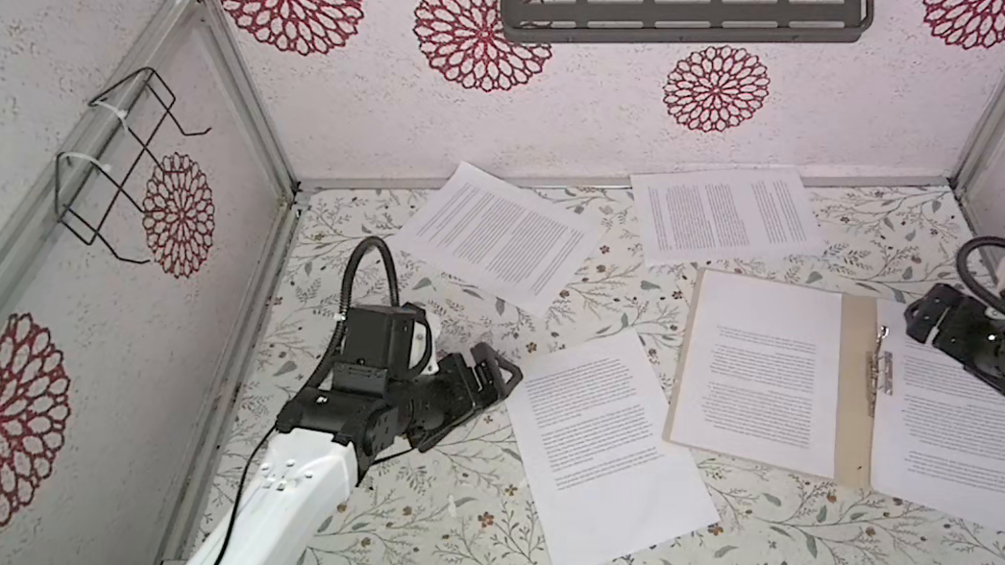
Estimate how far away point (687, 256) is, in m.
1.143
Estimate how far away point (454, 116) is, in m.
1.177
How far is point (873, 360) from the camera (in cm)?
99.5
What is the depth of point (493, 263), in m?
1.125
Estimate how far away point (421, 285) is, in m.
1.103
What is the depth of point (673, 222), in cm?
118.7
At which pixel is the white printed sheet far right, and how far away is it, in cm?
(682, 215), 119.1 cm
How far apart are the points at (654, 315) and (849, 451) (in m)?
0.322
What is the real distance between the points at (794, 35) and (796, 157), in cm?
33.6
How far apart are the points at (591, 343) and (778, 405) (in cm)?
27.4
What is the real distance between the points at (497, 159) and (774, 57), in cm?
48.9
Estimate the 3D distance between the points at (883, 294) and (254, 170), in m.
1.035
